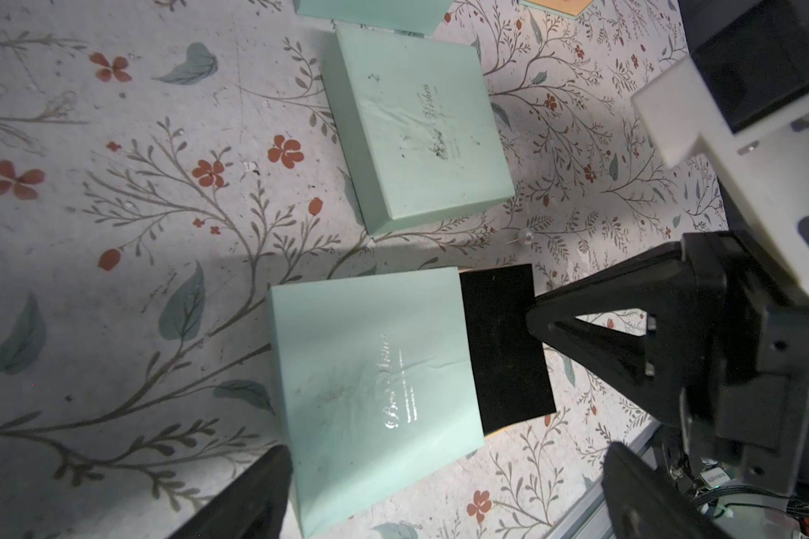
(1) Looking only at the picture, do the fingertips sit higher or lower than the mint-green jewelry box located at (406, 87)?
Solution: The fingertips are lower in the picture.
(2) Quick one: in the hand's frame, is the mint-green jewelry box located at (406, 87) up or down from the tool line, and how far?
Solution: Shift 9.9 cm up.
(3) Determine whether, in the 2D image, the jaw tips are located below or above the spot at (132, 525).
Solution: The jaw tips appear above the spot at (132, 525) in the 2D image.
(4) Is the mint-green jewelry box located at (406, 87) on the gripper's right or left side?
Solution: Looks like left.
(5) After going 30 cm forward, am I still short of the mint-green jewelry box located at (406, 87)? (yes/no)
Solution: No
